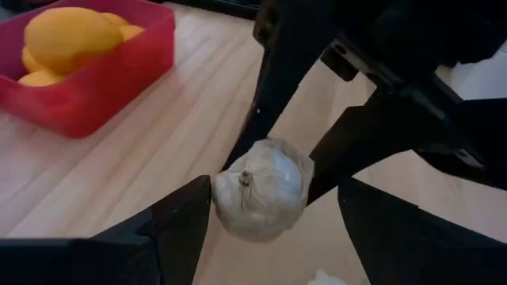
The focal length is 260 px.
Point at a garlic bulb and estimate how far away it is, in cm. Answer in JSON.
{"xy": [261, 187], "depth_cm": 9.6}
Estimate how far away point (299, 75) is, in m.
0.101
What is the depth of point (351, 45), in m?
0.099
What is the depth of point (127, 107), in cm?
28.6
